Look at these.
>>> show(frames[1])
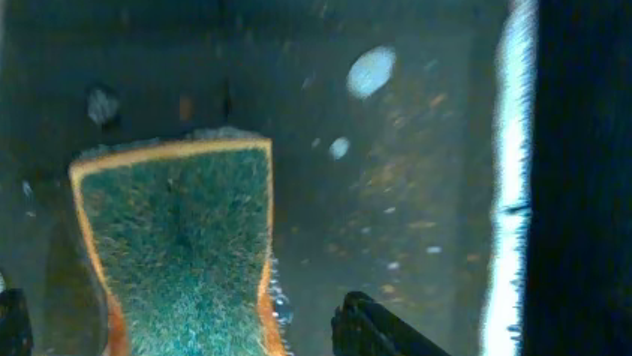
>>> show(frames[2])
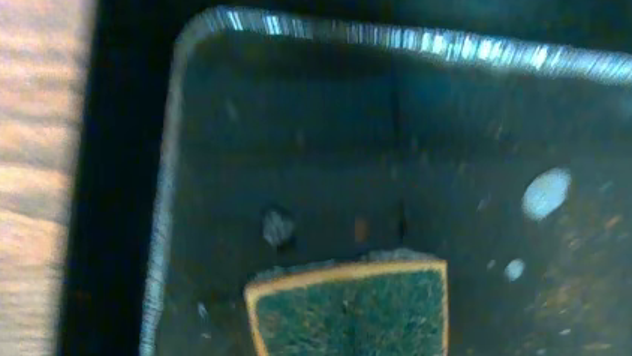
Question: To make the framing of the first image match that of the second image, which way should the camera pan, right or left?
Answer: left

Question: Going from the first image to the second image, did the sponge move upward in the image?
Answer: no

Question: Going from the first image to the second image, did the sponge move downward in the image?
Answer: yes

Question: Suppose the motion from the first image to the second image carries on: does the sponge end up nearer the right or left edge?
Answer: right

